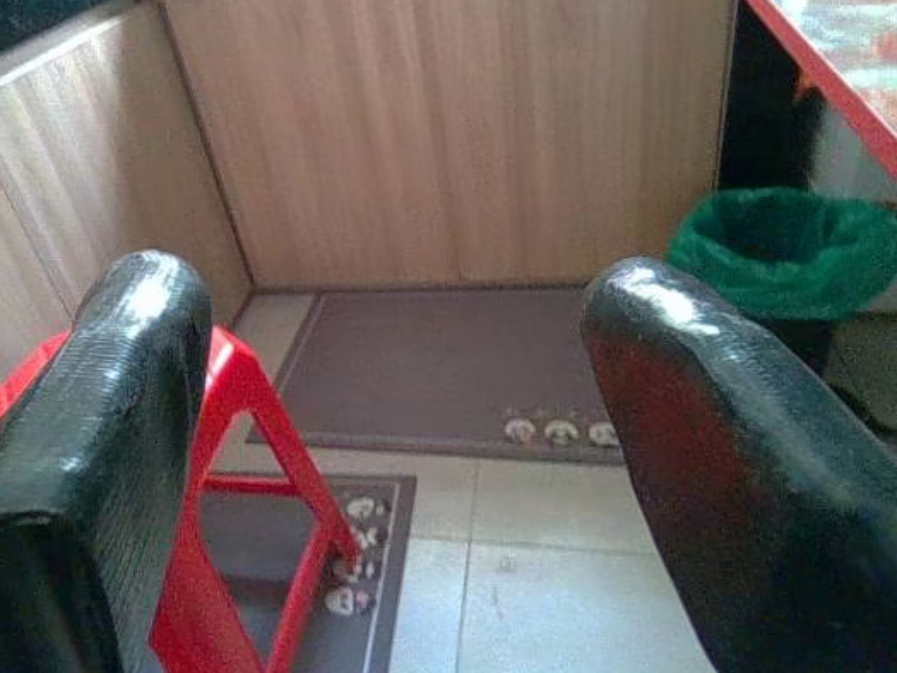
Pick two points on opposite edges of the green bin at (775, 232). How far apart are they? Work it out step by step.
True span ≈ 25.5 cm
Endpoints: (720, 192), (871, 301)
Span in pixels = sqrt((871 - 720)^2 + (301 - 192)^2) = 186 px
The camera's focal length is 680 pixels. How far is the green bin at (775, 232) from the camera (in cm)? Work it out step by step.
Distance = focal length * true span / span in pixels = 680 * 25.5 / 186 = 93.2 cm
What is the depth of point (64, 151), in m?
1.013
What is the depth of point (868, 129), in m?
0.330
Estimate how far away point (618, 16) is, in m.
1.086
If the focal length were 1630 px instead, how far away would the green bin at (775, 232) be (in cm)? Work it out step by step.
Distance = focal length * true span / span in pixels = 1630 * 25.5 / 186 = 223.5 cm
